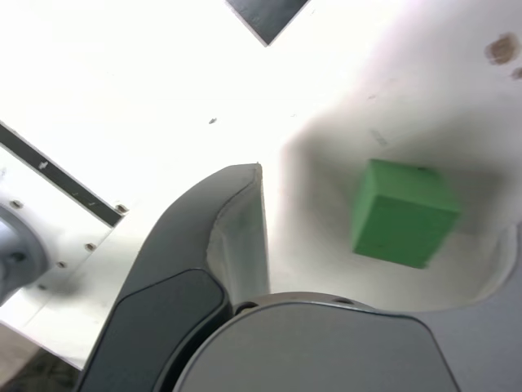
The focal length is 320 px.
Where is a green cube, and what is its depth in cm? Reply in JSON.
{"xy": [406, 208], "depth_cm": 15.3}
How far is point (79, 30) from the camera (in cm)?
17.8
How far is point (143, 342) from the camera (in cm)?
6.1
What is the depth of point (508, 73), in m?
0.147
